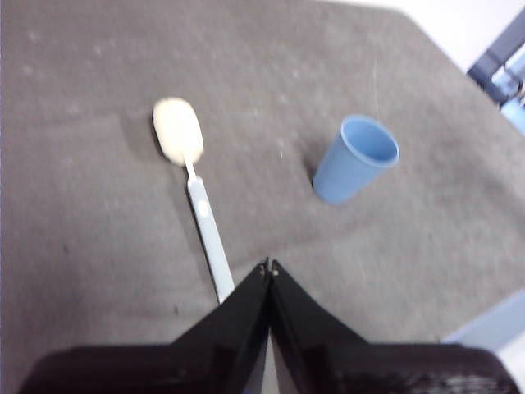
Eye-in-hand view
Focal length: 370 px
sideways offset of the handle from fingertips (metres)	left by 0.065
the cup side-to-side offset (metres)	right by 0.090
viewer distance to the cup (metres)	0.461
